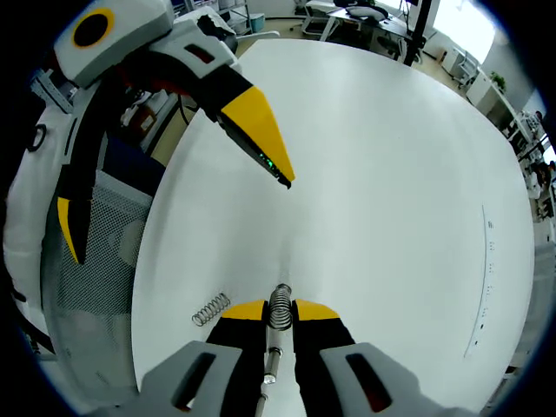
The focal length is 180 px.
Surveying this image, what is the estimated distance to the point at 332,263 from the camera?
0.615 ft

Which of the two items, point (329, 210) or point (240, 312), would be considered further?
point (329, 210)

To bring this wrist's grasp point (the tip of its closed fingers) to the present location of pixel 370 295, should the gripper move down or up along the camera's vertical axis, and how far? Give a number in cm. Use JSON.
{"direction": "down", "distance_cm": 2.8}

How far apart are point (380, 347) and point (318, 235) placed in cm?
16.4

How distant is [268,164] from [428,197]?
247mm

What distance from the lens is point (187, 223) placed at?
8.28 inches

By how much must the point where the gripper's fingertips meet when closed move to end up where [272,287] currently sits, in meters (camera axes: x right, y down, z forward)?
(-0.013, 0.015, 0.059)

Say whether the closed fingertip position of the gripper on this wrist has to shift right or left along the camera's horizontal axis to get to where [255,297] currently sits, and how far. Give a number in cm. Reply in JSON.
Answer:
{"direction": "left", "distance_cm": 3.1}

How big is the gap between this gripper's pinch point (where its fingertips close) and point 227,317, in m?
0.06

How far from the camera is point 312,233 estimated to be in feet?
0.65

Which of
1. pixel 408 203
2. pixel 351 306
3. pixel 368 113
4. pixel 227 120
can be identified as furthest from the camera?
pixel 368 113

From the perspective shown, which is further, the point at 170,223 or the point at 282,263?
the point at 170,223

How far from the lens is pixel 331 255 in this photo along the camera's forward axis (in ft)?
0.62

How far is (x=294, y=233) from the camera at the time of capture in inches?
7.85

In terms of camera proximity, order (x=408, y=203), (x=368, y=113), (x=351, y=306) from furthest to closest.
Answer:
1. (x=368, y=113)
2. (x=408, y=203)
3. (x=351, y=306)

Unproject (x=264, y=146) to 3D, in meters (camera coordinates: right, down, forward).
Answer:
(-0.007, -0.030, 0.075)

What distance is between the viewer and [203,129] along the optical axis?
0.833 feet

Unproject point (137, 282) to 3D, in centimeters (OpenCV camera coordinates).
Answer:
(-20.6, 9.7, 19.1)

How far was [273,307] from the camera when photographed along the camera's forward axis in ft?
0.35

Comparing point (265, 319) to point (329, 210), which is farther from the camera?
point (329, 210)

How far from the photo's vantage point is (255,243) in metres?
0.20

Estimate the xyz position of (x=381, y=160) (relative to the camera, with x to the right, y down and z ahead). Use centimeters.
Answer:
(14.0, -7.7, 21.9)

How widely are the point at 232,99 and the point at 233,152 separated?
0.578ft

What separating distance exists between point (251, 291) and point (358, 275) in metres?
0.12

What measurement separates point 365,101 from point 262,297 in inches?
13.60

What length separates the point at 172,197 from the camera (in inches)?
8.76

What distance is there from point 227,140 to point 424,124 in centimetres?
36.0
